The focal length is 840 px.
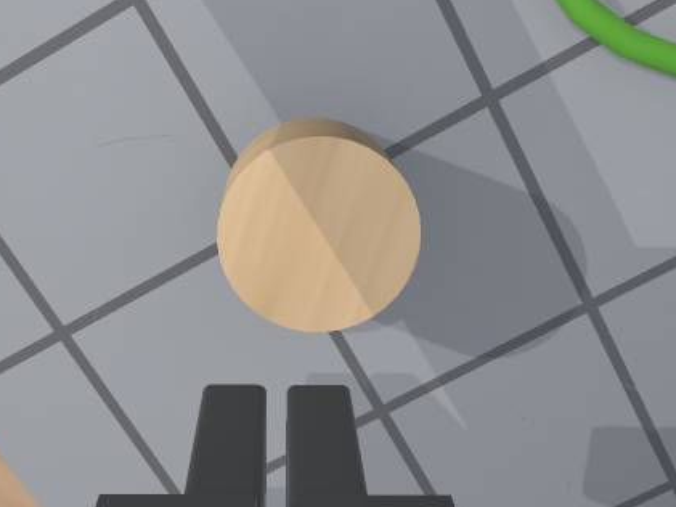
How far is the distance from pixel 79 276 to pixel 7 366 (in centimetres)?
3.0

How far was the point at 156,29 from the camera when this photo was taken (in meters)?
0.178

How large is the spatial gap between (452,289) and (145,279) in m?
0.072

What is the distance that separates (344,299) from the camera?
0.568ft

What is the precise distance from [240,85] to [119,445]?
0.307ft

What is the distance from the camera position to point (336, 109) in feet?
0.610

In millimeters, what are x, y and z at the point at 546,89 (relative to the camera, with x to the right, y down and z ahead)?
(46, -36, 188)

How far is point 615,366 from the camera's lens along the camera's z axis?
210 millimetres

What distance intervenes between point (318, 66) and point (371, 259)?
45 millimetres

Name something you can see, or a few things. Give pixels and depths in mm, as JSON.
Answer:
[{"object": "cylinder", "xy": [317, 227], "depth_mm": 168}]

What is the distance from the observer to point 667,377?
21.2cm

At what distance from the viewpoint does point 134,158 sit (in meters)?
0.185

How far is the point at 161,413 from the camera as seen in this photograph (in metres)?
0.205

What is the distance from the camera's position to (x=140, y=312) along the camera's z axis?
0.644 feet

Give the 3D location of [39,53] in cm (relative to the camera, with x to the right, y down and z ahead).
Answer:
(-6.4, -4.3, 17.7)
